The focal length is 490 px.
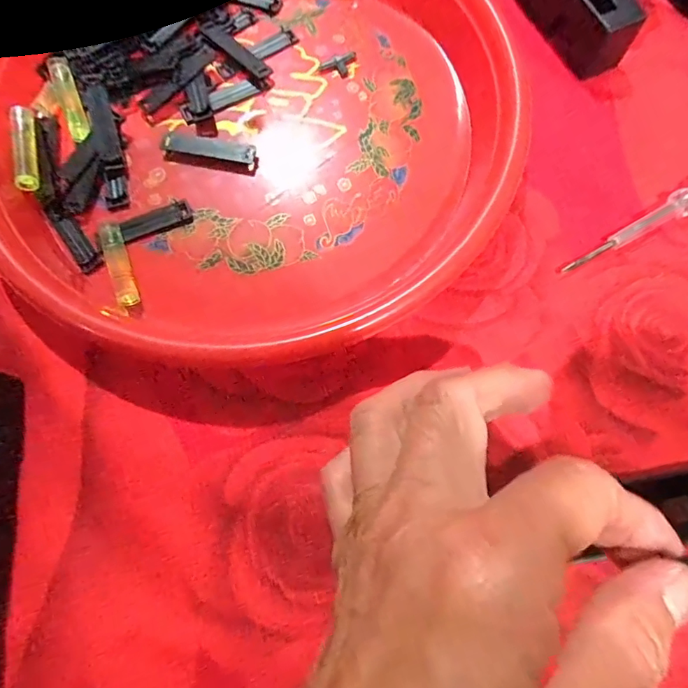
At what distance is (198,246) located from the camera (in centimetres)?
22.6

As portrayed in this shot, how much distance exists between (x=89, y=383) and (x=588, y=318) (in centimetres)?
22.1

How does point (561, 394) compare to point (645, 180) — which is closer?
point (561, 394)

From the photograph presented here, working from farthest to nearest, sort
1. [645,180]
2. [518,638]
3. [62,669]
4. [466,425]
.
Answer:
[645,180] > [62,669] > [466,425] > [518,638]

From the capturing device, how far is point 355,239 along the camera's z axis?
0.748ft

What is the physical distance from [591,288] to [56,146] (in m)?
0.265

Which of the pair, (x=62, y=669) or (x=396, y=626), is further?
(x=62, y=669)

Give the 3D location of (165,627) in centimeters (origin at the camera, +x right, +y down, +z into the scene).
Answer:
(-6.7, 10.7, 18.3)

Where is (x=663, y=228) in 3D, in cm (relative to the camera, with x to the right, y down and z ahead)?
(15.2, -5.5, 23.0)

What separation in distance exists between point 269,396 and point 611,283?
162 mm

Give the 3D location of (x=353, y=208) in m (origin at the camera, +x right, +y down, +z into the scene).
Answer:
(0.005, -0.065, 0.232)

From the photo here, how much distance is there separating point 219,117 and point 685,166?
235 mm

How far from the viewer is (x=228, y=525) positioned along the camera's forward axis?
192 mm

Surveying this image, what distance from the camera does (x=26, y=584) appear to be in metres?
0.187

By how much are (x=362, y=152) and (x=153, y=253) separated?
11.2 cm

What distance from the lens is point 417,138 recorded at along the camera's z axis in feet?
0.800

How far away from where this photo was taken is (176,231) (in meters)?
0.228

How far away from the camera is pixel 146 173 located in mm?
236

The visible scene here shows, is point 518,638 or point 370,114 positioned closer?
point 518,638

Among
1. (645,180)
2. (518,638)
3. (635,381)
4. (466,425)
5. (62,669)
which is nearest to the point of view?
(518,638)

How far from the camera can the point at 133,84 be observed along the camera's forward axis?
0.242 meters

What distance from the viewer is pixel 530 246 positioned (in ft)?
0.753

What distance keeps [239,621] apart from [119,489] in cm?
7.1
